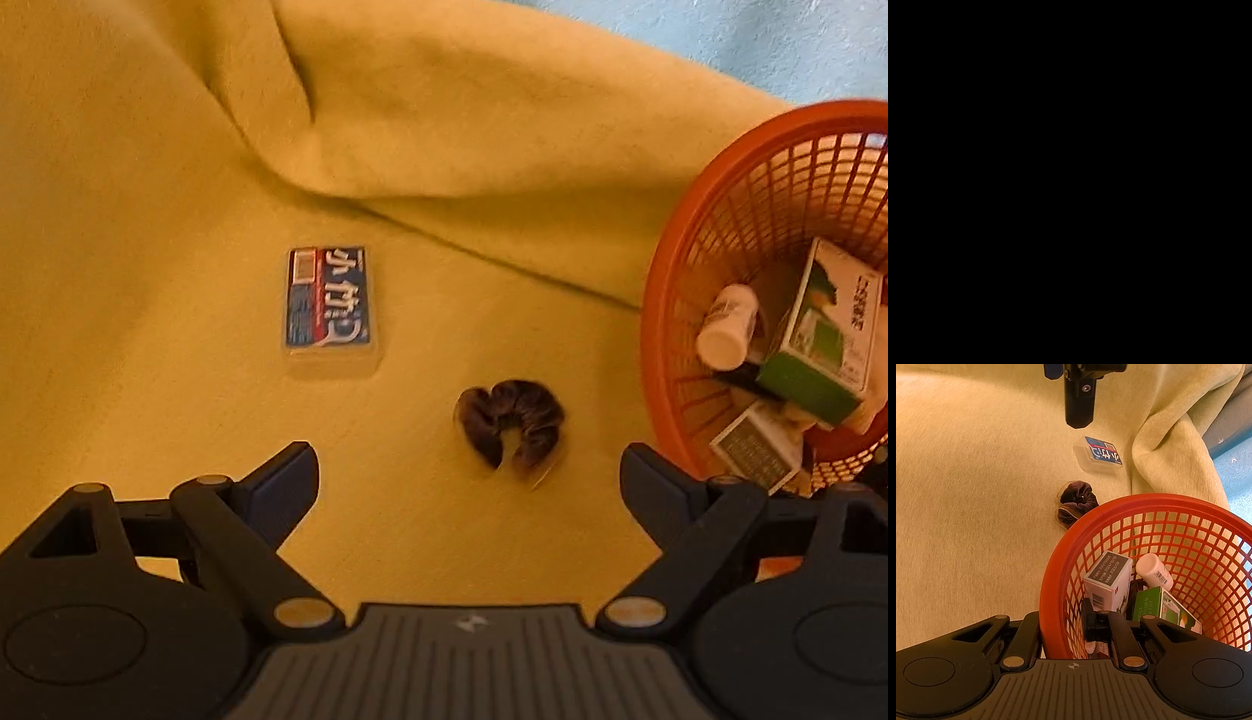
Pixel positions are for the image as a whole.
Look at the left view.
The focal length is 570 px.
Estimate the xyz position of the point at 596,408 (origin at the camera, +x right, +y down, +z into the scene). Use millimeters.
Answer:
(94, 31, 339)

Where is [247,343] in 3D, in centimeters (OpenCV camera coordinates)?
(-12.3, -0.9, 33.5)

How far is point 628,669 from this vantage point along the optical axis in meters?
0.053

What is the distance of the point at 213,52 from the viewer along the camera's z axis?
0.883 feet

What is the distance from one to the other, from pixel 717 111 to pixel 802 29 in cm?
14.0

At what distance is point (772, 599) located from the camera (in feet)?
0.194

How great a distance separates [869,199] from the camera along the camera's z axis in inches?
9.01

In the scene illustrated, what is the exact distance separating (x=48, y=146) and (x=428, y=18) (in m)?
0.205

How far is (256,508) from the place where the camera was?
104mm

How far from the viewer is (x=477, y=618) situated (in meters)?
0.064

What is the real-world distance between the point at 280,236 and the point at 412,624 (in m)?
0.359

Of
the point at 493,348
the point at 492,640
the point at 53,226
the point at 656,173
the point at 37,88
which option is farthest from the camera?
the point at 493,348

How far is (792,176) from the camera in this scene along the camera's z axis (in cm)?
23.3

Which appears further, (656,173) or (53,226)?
(656,173)

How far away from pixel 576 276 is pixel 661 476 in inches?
10.82

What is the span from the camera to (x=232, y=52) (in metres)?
0.271

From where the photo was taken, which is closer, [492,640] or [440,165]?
[492,640]
